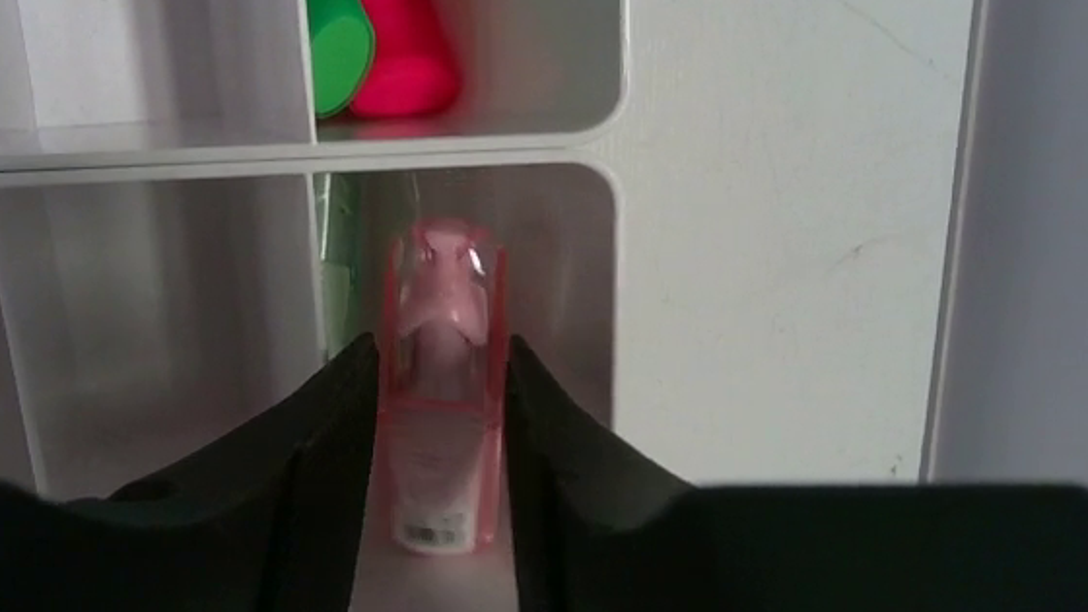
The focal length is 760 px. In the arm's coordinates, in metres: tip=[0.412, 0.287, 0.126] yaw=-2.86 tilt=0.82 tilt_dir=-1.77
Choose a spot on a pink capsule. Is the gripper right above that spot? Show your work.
Pink capsule: pixel (442, 374)
Going straight down, the gripper lands at: (438, 352)
Gap right in the picture ≈ -0.002 m
Gap up in the picture ≈ -0.001 m
Picture right, in the arm's axes = (cos(yaw), sin(yaw)) = (cos(-2.86), sin(-2.86)) = (-0.961, -0.278)
Picture up, in the arm's axes = (-sin(yaw), cos(yaw)) = (0.278, -0.961)
Move = gap right × picture right + gap up × picture up = -0.002 × (-0.961, -0.278) + (-0.001) × (0.278, -0.961) = (0.002, 0.002) m
Goal = tip + move = (0.412, 0.287) + (0.002, 0.002) = (0.414, 0.289) m
Distance to move = √(0.002² + 0.002²) = 0.003 m
Lined up (within 0.02 m)? 0.003 < 0.02, so yes
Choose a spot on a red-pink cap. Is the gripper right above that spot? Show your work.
Red-pink cap: pixel (403, 63)
Going straight down, the gripper lands at: (438, 352)
Gap right in the picture ≈ 0.005 m (as if seen from straight overhead; perspective puts the point's pixel left of the landing spot)
Gap up in the picture ≈ 0.057 m
Picture right, in the arm's axes = (cos(yaw), sin(yaw)) = (cos(-2.86), sin(-2.86)) = (-0.961, -0.278)
Picture up, in the arm's axes = (-sin(yaw), cos(yaw)) = (0.278, -0.961)
Move = gap right × picture right + gap up × picture up = 0.005 × (-0.961, -0.278) + 0.057 × (0.278, -0.961) = (0.011, -0.056) m
Goal = tip + move = (0.412, 0.287) + (0.011, -0.056) = (0.423, 0.231) m
Distance to move = √(0.011² + (-0.056)²) = 0.057 m
Lined up (within 0.02 m)? 0.057 ≥ 0.02, so no
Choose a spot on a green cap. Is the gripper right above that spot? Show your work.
Green cap: pixel (335, 43)
Going straight down, the gripper lands at: (438, 352)
Gap right in the picture ≈ -0.015 m
Gap up in the picture ≈ 0.060 m
Picture right, in the arm's axes = (cos(yaw), sin(yaw)) = (cos(-2.86), sin(-2.86)) = (-0.961, -0.278)
Picture up, in the arm's axes = (-sin(yaw), cos(yaw)) = (0.278, -0.961)
Move = gap right × picture right + gap up × picture up = -0.015 × (-0.961, -0.278) + 0.060 × (0.278, -0.961) = (0.031, -0.053) m
Goal = tip + move = (0.412, 0.287) + (0.031, -0.053) = (0.443, 0.234) m
Distance to move = √(0.031² + (-0.053)²) = 0.061 m
Lined up (within 0.02 m)? 0.061 ≥ 0.02, so no
